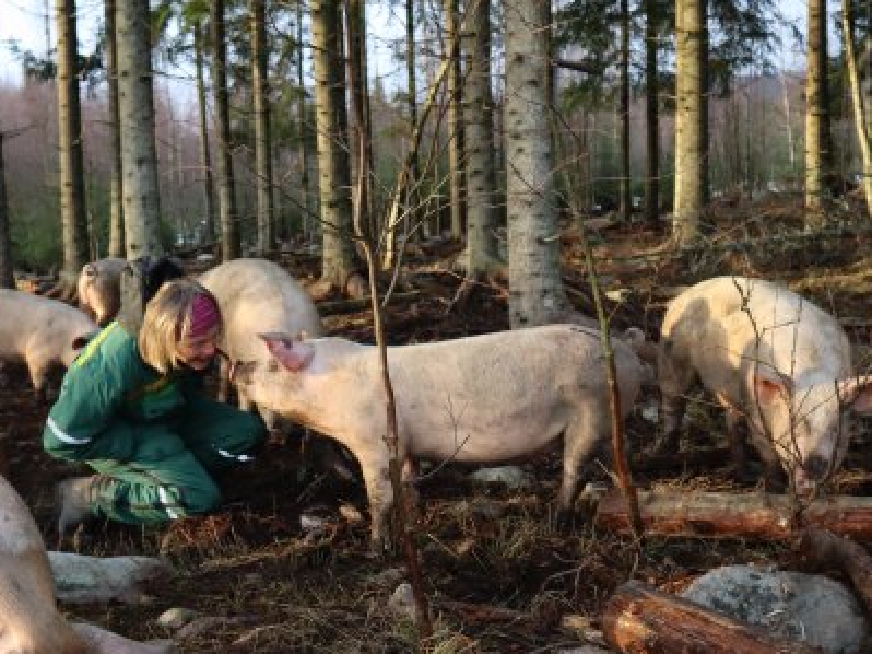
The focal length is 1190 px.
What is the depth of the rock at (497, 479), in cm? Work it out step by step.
Edge pixels: (467, 477), (534, 477)
Physical size ≈ 36.1 cm
Apparent size = 534 - 467 = 67 px
Depth = focal length * physical size / apparent size = 1190 * 36.1 / 67 = 641.2 cm
